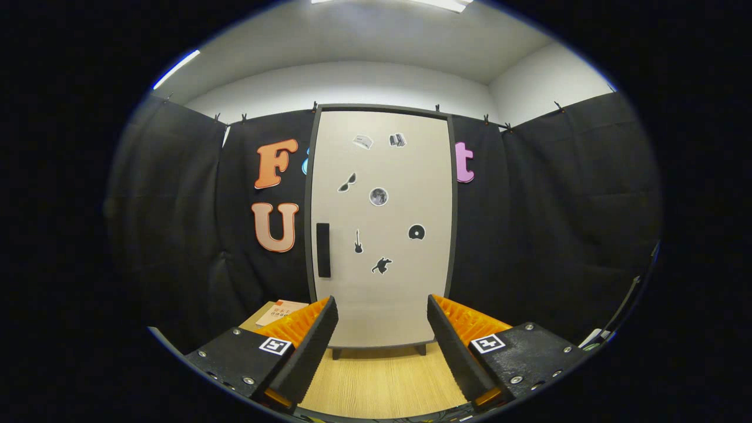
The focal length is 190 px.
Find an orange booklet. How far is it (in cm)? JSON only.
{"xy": [281, 311], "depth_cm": 70.2}
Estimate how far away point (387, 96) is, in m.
1.119
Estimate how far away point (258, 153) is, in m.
0.925
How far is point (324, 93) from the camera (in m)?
1.051
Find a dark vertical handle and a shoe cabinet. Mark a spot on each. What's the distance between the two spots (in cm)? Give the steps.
Dark vertical handle: at (323, 249), depth ≈ 42.2 cm
Shoe cabinet: at (380, 229), depth ≈ 45.0 cm
Difference across the image ≈ 14.2 cm
Depth difference = 45.0 − 42.2 = 2.8 cm
Distance = √(difference across the image² + depth difference²) = √(14.2² + 2.8²) = 14.5 cm
